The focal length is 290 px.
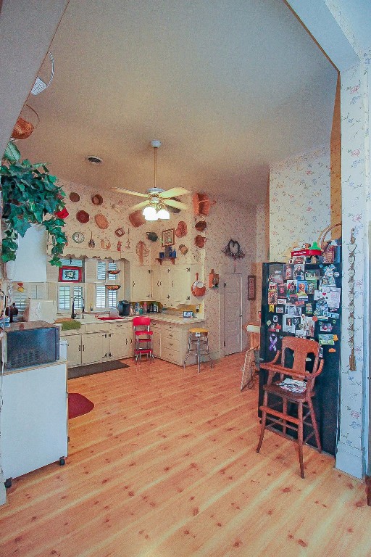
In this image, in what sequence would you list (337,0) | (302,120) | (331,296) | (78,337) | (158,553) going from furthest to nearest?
1. (78,337)
2. (302,120)
3. (331,296)
4. (337,0)
5. (158,553)

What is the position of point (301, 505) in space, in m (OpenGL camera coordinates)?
(0.79, -1.55, -2.01)

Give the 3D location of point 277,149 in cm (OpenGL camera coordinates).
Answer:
(123, 172, -393)

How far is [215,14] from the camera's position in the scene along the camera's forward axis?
202cm

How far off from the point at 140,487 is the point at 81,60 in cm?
339

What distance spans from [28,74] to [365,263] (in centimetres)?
252

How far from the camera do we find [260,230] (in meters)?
6.85

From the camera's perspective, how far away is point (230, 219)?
6285 mm

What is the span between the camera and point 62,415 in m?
2.47

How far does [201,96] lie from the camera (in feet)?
9.35

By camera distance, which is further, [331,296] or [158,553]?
[331,296]

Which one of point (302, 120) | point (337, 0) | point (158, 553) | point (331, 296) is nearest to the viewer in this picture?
point (158, 553)

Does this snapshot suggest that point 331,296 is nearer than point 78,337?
Yes

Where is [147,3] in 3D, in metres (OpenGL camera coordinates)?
(-0.25, 1.81, -1.94)

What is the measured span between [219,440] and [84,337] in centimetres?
317

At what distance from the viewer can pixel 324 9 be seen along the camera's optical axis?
6.25 feet

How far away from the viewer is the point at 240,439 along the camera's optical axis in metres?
2.86

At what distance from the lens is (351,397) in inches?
93.7

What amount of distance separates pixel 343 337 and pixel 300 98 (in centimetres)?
231

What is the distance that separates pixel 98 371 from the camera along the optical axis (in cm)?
492

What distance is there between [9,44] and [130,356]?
523cm

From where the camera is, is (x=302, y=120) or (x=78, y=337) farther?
(x=78, y=337)

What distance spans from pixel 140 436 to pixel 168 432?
0.29m
